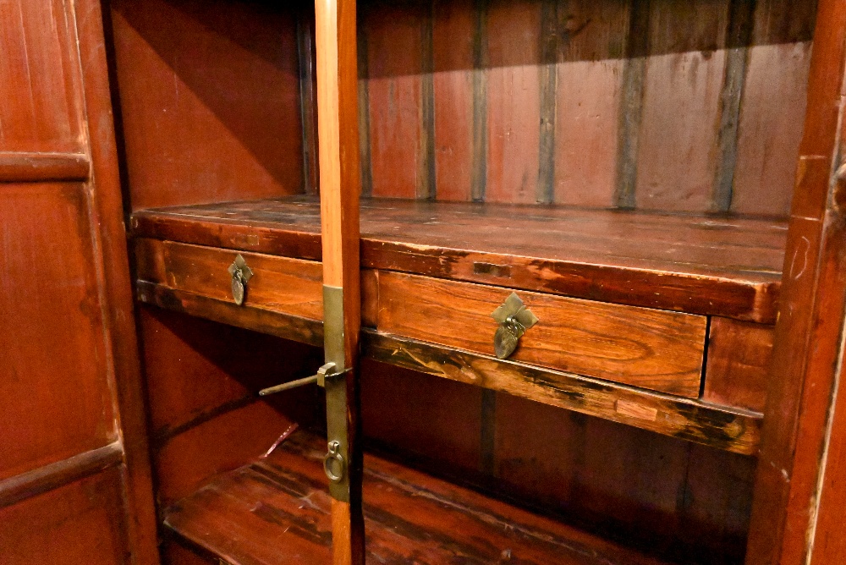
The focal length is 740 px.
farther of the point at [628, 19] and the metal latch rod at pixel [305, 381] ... The point at [628, 19].
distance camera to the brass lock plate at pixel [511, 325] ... 0.852 m.
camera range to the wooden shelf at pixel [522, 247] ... 0.880 m.
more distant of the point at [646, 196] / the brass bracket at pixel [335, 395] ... The point at [646, 196].
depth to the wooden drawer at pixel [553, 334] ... 0.829 m.
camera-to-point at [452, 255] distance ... 0.880 m.
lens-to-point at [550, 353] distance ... 0.835 m.
